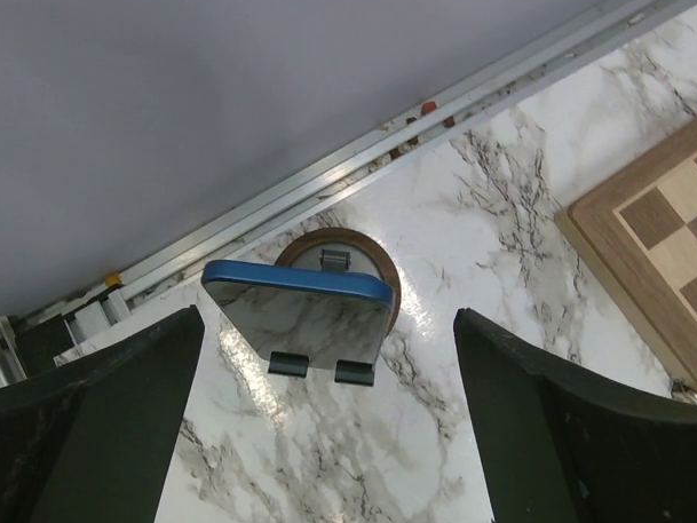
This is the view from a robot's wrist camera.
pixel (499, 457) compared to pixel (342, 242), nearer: pixel (499, 457)
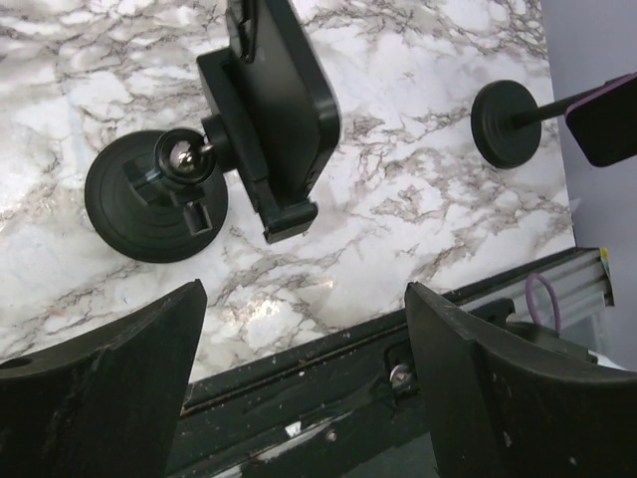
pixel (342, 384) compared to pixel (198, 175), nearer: pixel (198, 175)
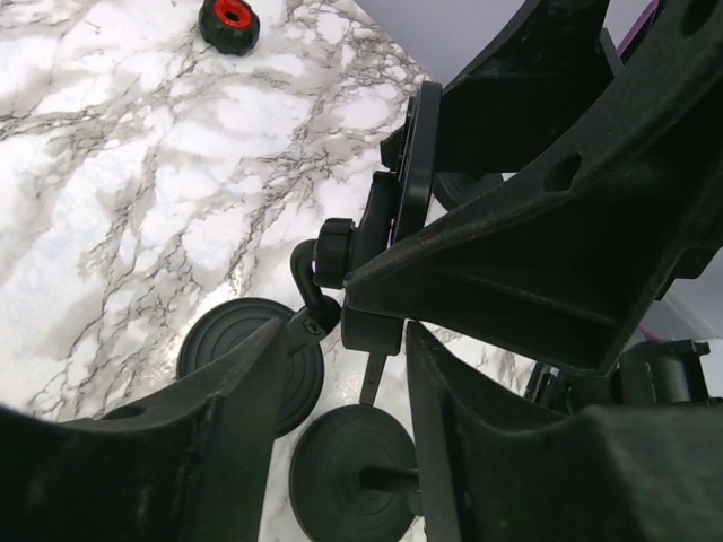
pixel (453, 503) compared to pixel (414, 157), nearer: pixel (453, 503)
